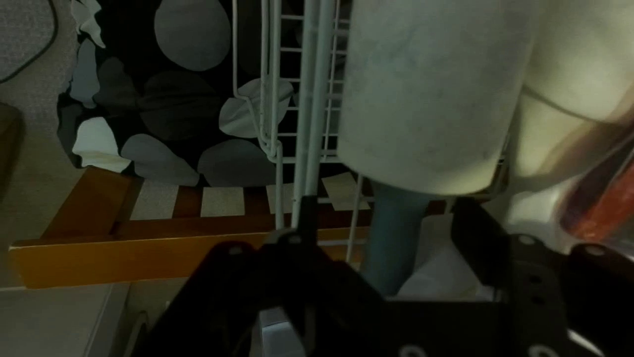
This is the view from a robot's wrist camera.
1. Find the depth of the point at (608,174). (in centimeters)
12.8
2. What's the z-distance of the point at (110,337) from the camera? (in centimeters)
128.6
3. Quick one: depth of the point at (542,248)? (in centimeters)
12.0
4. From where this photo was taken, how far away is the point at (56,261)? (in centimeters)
41.2
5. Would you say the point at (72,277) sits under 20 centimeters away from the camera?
no
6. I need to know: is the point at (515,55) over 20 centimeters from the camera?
no
